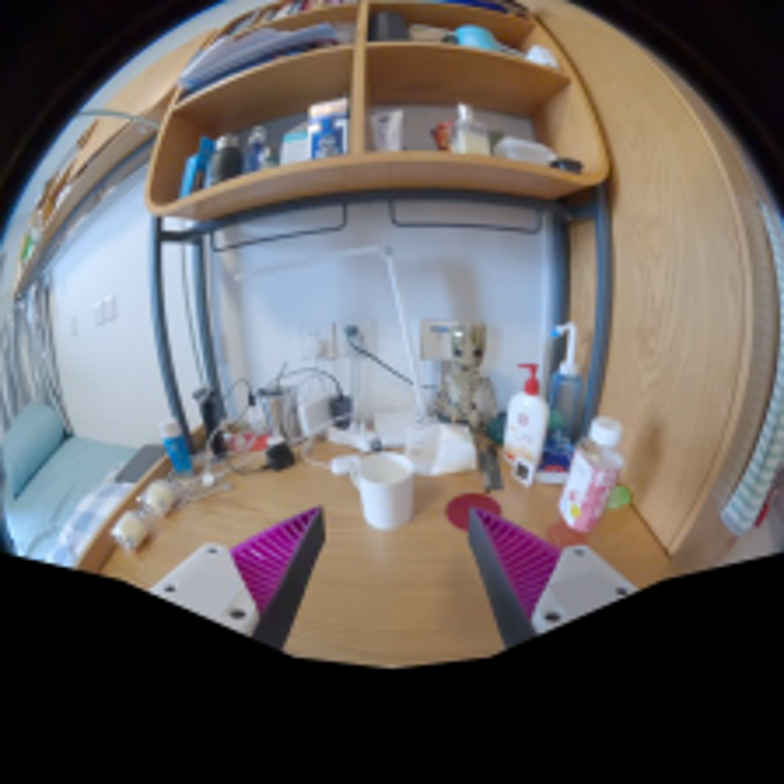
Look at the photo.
If I stand where the camera is, which way do I move my hand to go from the pump bottle @ (530, 425) to the white cup, left or right?
Left
If the pump bottle @ (530, 425) were pushed directly away from the white cup, would it move to the left or right in the image?
Right
